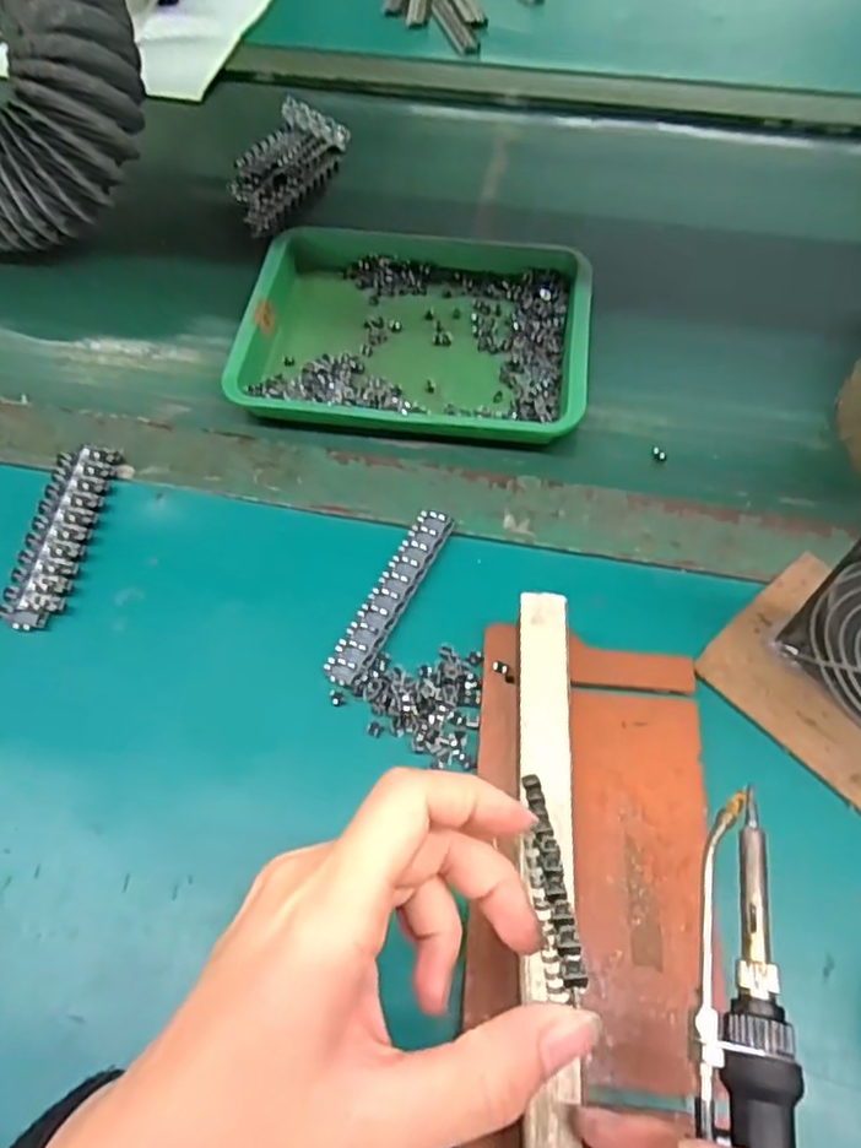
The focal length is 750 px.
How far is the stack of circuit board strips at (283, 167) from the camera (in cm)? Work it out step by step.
Edge pixels: (340, 123), (251, 234)
Actual size ≈ 10.9 cm
Apparent size = √((340 - 251)² + (234 - 123)²) = 142 px
Distance from the camera = focal length × actual size / apparent size = 750 × 10.9 / 142 = 57.6 cm
